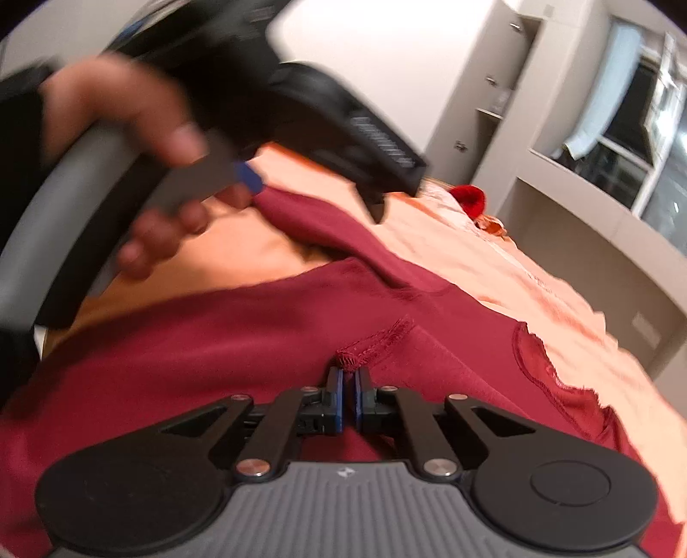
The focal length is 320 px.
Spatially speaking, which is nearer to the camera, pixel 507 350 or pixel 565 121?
pixel 507 350

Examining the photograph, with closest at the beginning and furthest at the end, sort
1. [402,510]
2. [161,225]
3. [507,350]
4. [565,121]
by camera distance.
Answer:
[402,510] → [161,225] → [507,350] → [565,121]

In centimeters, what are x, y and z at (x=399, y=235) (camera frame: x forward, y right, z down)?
(47.0, 7.6, -9.9)

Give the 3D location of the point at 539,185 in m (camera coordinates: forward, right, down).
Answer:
(1.533, 1.112, -0.675)

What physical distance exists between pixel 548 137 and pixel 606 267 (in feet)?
3.018

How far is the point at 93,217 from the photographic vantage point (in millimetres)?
98

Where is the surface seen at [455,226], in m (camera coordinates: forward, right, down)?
(0.573, 0.204, -0.142)

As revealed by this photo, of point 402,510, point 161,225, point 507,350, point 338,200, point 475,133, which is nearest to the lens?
point 402,510

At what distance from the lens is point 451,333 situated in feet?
0.930

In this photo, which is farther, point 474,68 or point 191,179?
point 474,68

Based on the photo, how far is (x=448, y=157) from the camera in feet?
6.600

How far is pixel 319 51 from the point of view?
1.255 m

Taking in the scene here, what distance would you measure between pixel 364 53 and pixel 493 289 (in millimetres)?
1605

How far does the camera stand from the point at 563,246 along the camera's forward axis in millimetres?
1834

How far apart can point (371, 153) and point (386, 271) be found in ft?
0.560

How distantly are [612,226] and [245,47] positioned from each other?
1.829 meters

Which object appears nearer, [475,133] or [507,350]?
[507,350]

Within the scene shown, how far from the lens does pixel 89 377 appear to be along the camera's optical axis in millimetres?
119

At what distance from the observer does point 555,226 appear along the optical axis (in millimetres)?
1866

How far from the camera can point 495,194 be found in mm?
1771

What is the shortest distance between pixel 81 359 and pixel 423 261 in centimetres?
40.2

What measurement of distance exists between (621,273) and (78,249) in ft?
7.720

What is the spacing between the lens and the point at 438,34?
4.492 feet
